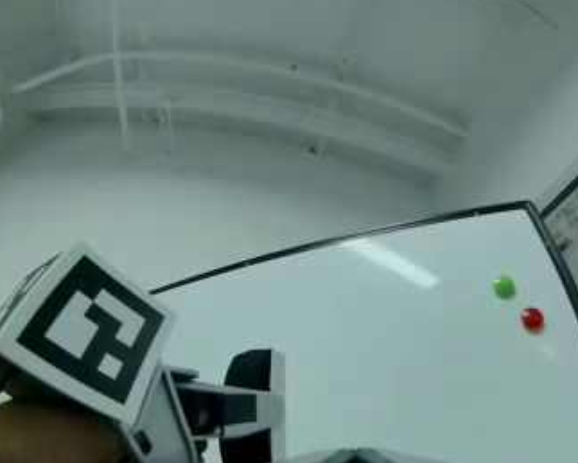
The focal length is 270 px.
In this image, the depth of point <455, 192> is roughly 199.0 cm.
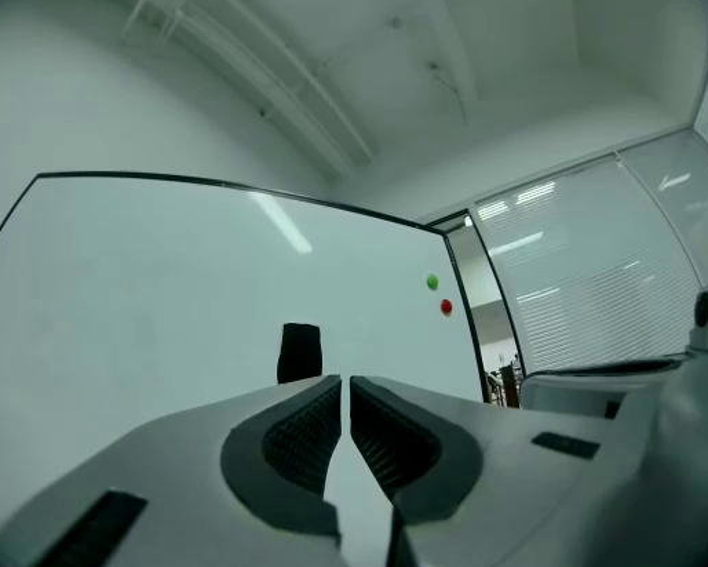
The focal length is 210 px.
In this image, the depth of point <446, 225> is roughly 155.3 cm.
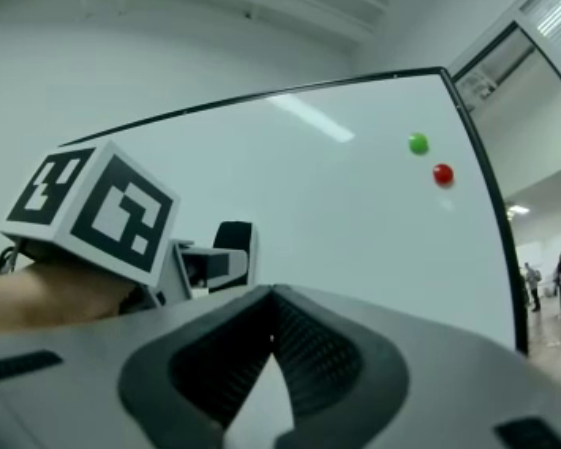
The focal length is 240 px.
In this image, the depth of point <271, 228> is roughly 34.9 cm.
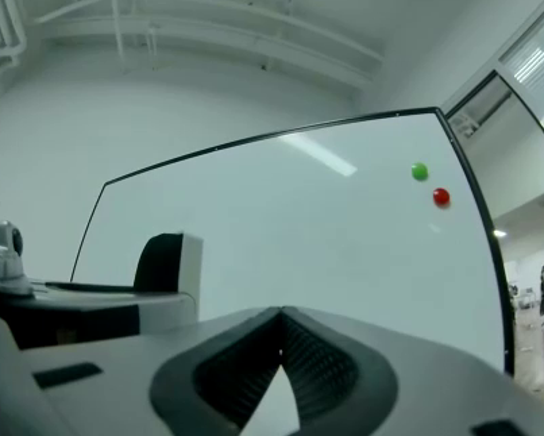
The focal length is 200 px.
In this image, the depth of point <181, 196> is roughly 49.5 cm.
